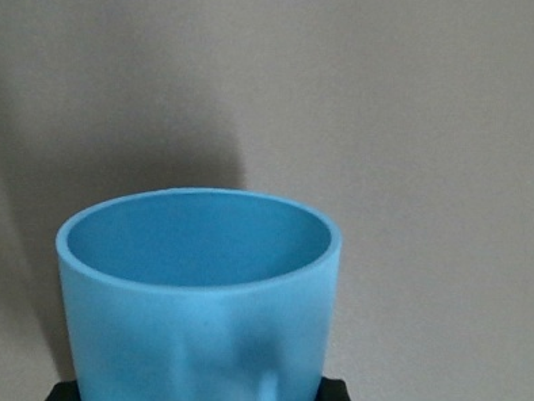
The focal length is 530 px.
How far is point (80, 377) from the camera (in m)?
0.137
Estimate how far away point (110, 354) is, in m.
0.121
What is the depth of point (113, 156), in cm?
18.5
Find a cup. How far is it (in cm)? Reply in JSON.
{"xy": [202, 373], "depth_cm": 11.7}
